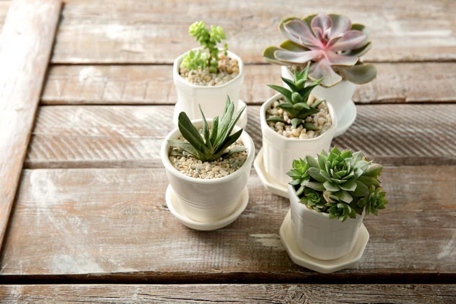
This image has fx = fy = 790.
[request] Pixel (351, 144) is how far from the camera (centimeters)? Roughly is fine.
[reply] around 76 centimeters
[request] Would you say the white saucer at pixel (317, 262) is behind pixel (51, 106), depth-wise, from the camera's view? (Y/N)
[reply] N
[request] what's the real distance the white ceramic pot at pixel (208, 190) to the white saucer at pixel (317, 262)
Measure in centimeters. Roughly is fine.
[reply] around 11 centimeters
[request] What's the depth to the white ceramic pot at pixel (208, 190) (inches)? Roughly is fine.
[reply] around 25 inches
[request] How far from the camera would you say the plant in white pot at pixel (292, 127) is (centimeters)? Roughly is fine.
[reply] around 68 centimeters
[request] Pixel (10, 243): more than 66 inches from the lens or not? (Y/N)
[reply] N
